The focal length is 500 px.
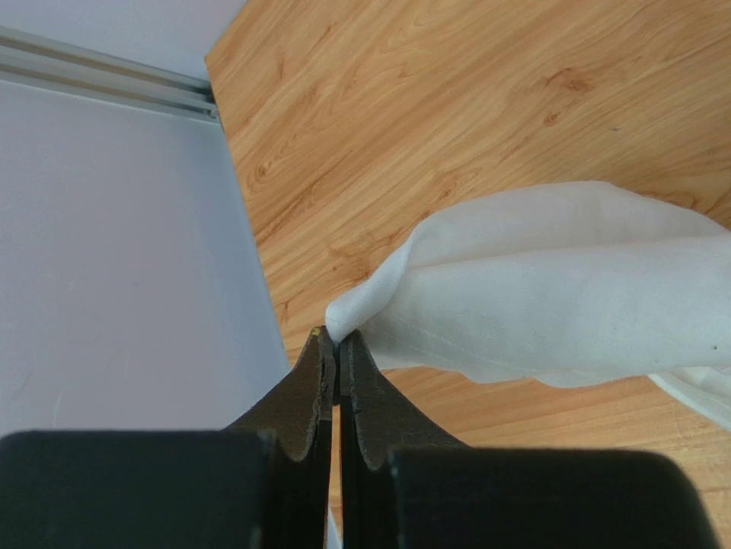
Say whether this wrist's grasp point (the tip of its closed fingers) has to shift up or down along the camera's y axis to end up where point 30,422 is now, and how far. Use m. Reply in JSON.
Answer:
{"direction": "down", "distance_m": 0.082}

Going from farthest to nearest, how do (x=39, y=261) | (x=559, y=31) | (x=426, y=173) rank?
(x=39, y=261)
(x=426, y=173)
(x=559, y=31)

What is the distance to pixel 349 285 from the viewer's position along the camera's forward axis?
378 millimetres

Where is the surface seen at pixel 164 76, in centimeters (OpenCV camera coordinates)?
(-20.4, -20.1, 49.3)

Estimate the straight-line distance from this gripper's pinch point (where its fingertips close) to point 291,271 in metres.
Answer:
0.280

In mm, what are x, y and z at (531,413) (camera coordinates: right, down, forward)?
(96, 80, 289)

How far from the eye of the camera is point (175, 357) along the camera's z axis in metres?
0.420

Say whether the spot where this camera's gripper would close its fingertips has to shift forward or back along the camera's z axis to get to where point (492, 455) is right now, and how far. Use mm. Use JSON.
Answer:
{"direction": "back", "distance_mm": 116}

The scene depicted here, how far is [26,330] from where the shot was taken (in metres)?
0.347

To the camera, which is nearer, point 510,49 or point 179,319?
point 510,49

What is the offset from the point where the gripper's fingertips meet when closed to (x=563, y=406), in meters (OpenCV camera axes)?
(0.117, 0.052, 0.129)

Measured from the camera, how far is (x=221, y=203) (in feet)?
1.706

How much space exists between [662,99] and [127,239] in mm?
404

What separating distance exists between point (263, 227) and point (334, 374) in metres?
0.353

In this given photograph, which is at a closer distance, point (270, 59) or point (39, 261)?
point (39, 261)

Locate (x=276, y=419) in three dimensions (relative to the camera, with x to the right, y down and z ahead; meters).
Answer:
(-0.014, 0.024, 0.079)

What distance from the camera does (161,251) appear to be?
1.471 feet

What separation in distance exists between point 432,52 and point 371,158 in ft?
0.264

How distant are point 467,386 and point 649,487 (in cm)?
29.4

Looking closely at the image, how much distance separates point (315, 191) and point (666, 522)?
381mm

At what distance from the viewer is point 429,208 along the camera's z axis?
1.080 feet

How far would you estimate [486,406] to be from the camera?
0.308 meters

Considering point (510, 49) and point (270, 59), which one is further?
point (270, 59)

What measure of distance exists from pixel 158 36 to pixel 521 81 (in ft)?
1.136

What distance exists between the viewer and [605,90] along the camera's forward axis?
25.7 centimetres

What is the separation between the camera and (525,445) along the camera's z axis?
0.293 m

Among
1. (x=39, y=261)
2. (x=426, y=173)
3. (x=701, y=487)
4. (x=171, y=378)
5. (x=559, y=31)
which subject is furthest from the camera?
(x=171, y=378)
